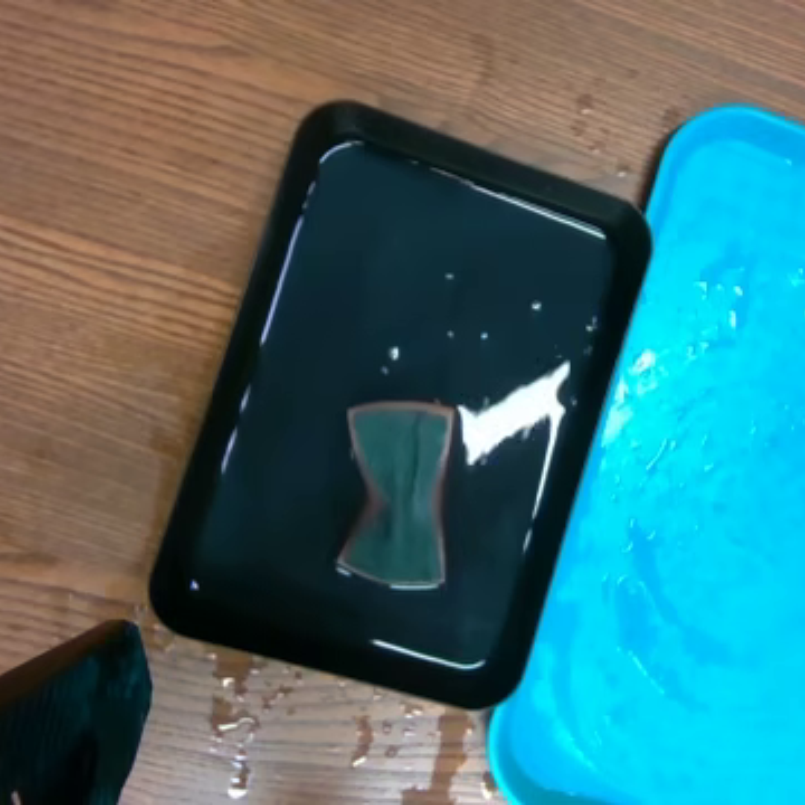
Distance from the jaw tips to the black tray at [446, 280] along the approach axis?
12.3in
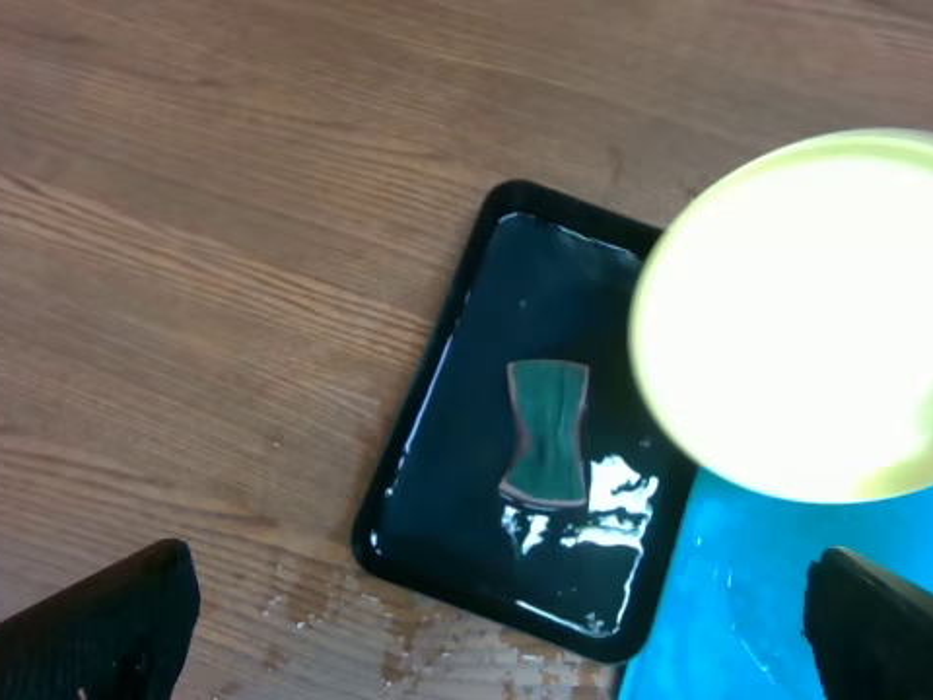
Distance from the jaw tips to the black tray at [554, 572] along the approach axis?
9.1in
